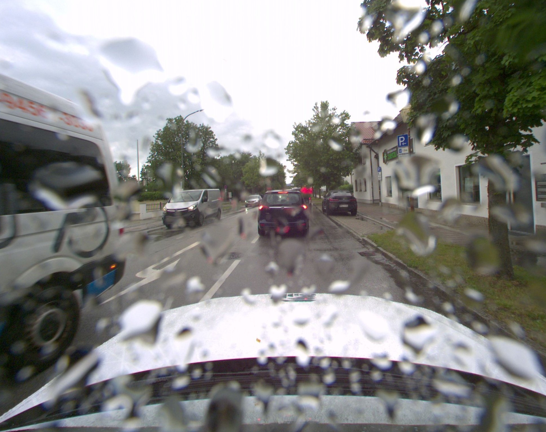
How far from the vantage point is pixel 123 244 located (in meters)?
3.66

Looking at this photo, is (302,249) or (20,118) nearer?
(20,118)

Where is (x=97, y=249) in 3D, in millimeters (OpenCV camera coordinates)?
(-1935, 350, 3234)

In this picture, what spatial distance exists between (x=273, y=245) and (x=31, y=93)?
6.27m

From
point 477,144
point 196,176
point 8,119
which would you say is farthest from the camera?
point 196,176

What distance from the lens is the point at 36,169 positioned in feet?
8.48

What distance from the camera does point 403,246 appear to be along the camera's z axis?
669 cm

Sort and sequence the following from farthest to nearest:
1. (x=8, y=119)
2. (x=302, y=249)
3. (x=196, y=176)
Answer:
(x=196, y=176), (x=302, y=249), (x=8, y=119)

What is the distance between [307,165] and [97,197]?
29.0 m

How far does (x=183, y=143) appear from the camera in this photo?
31.9 m

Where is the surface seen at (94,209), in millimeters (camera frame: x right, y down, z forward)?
(-1973, -88, 3201)

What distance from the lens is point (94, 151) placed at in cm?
334

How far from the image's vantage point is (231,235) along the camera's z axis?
10.2m

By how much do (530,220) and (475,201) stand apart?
266 centimetres

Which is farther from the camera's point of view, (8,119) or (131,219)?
(131,219)

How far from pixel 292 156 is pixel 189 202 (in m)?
22.4

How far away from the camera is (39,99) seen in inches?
105

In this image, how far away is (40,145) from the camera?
2.72 m

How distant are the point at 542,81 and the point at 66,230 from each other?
5.05m

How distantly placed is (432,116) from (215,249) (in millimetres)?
6067

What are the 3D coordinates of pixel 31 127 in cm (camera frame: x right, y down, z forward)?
(-219, -81, 258)

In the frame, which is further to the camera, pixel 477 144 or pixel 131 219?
pixel 477 144

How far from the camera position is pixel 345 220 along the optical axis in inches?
566
